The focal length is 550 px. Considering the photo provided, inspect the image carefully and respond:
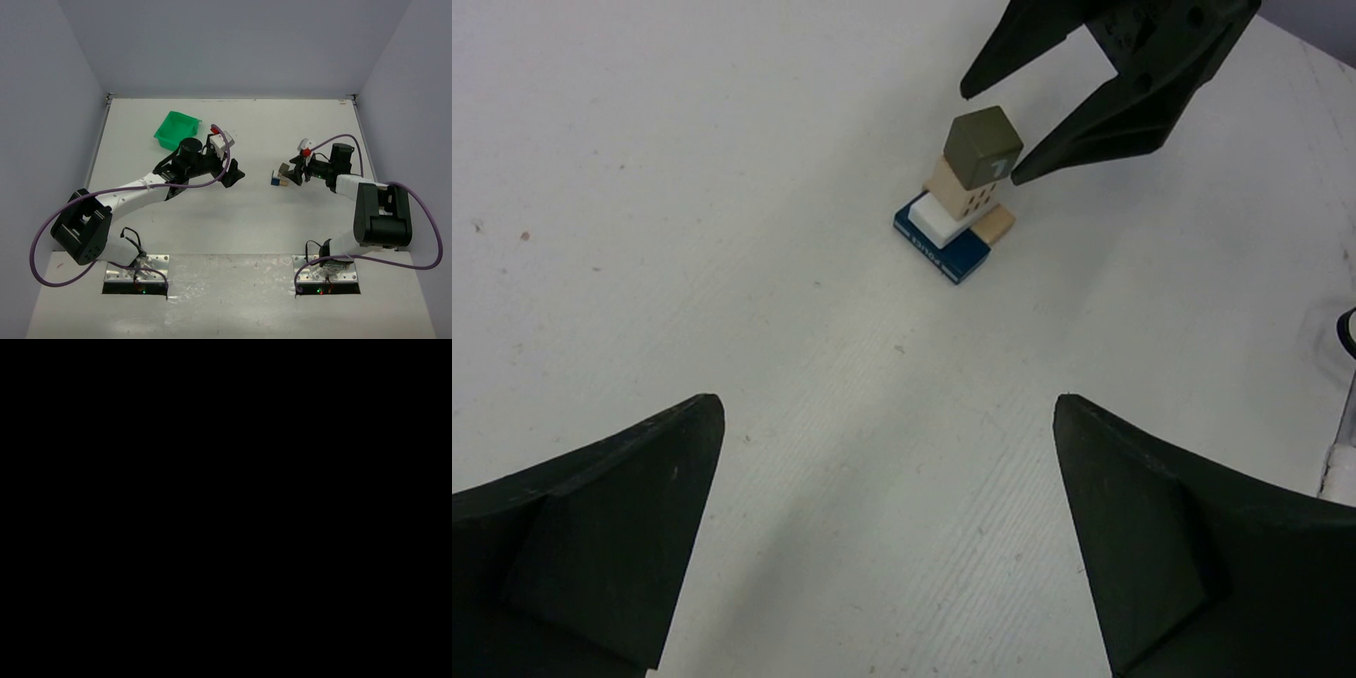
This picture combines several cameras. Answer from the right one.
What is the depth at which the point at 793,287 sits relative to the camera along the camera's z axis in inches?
13.51

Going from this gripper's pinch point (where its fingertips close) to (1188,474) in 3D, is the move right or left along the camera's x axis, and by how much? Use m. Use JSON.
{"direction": "right", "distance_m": 0.053}

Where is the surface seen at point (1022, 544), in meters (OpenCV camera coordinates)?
(0.061, 0.113, 0.309)

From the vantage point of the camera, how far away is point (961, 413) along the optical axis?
33.2 centimetres

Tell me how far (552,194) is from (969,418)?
29.4 centimetres

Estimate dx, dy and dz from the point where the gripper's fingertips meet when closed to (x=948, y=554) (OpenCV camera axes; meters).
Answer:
(0.027, 0.091, 0.153)

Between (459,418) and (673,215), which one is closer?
(459,418)

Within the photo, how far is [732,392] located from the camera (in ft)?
1.029

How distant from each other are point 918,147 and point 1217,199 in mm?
239

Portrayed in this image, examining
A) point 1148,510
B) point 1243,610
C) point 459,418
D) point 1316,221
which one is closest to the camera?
point 1243,610

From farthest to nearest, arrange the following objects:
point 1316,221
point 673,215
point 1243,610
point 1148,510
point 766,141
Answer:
point 1316,221, point 766,141, point 673,215, point 1148,510, point 1243,610

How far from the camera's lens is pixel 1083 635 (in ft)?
0.973

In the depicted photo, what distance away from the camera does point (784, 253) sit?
0.351 metres

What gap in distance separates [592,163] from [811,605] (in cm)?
30.2

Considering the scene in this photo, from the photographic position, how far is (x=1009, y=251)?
1.243 ft

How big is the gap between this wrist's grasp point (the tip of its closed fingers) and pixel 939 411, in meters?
0.184

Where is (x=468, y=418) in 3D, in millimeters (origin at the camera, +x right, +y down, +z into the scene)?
(-235, 40, 287)

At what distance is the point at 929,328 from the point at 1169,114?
174 mm

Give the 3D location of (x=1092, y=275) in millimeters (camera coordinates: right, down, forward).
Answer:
(125, -47, 384)

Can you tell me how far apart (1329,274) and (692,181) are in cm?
47.1

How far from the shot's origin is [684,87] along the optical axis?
1.263ft

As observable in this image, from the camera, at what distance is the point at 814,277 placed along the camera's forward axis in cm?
34.8

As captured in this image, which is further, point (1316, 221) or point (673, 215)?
point (1316, 221)

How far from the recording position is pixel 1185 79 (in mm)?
242

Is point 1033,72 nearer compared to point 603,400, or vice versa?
point 603,400

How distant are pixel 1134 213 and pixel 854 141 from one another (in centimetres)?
21.4

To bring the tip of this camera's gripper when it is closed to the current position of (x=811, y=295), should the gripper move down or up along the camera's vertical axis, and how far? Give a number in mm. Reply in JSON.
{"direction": "up", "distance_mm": 55}
